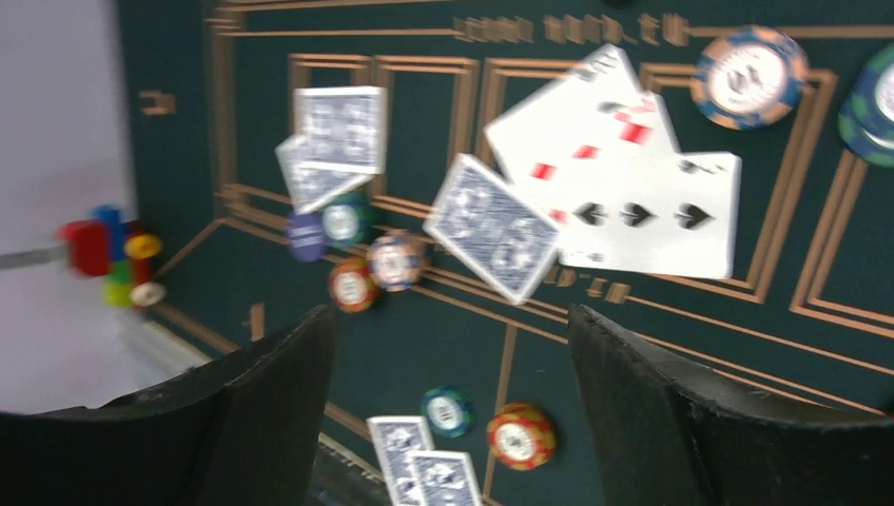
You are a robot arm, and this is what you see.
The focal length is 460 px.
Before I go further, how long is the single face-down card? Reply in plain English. Around 9.3 cm, longest side.
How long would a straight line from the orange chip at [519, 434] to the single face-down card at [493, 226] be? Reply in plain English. Roughly 13.7 cm in a straight line.
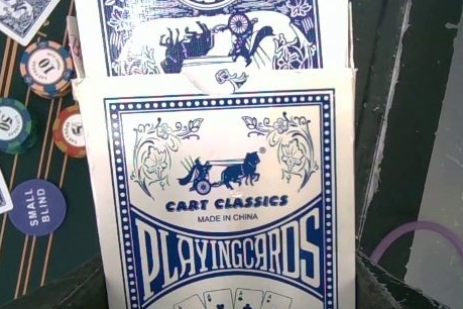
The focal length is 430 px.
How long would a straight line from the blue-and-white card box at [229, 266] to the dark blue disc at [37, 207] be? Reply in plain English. Roughly 30.7 cm in a straight line.
